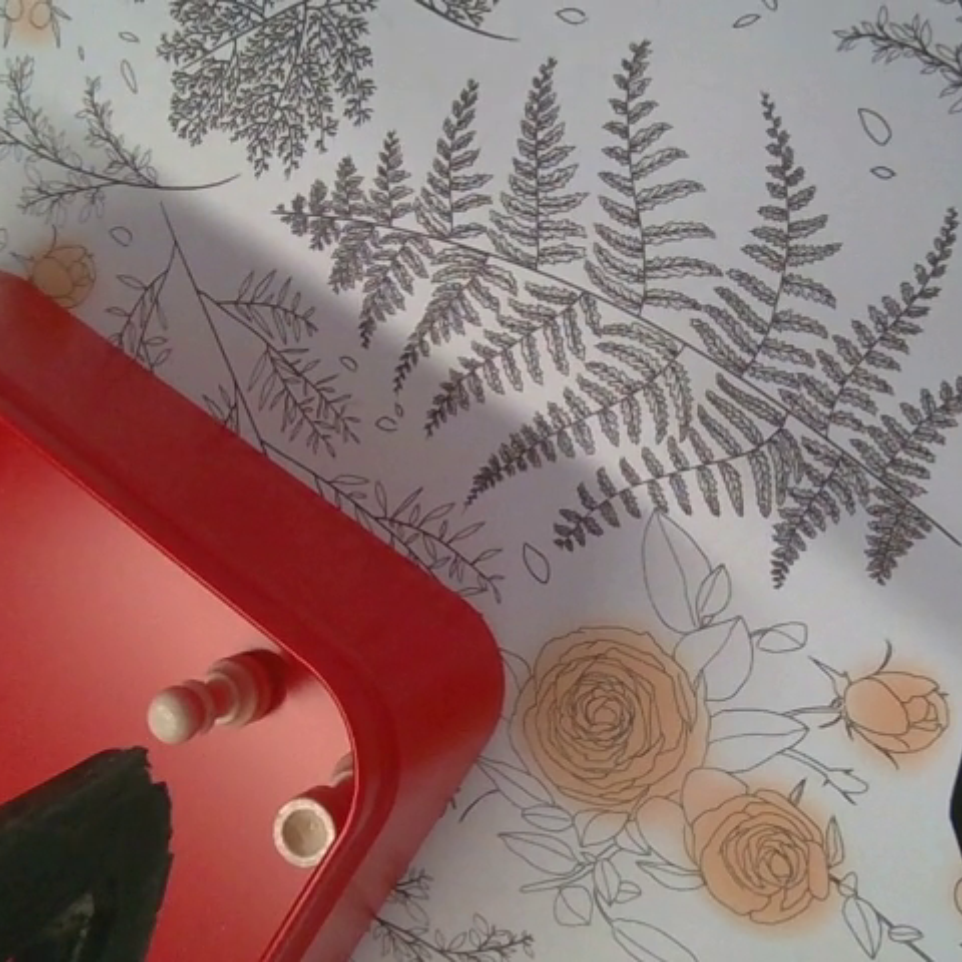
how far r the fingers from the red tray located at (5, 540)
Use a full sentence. From the fingertips, the distance to the red tray located at (5, 540) comes to 7.6 inches.
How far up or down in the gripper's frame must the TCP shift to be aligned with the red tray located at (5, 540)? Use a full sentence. The gripper's vertical error to the red tray located at (5, 540), expressed in its own frame, is 1.4 inches down.
